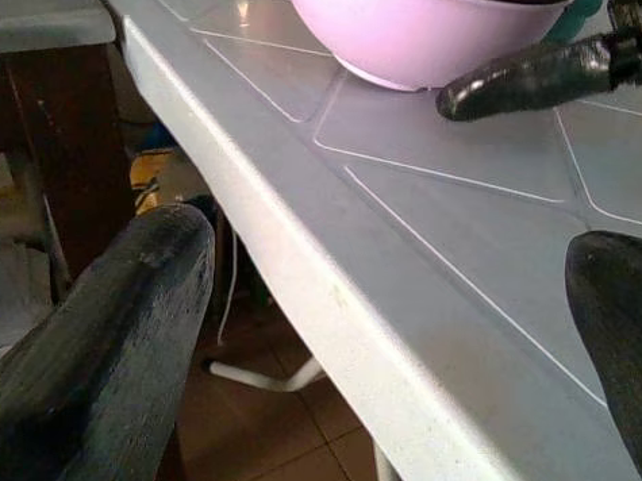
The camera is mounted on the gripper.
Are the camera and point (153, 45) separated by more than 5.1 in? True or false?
true

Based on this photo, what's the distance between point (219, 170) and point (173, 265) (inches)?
6.1 in

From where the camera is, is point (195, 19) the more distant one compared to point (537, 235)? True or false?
true

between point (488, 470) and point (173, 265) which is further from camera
point (488, 470)

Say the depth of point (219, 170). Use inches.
9.0 in

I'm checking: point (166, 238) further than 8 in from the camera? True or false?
false

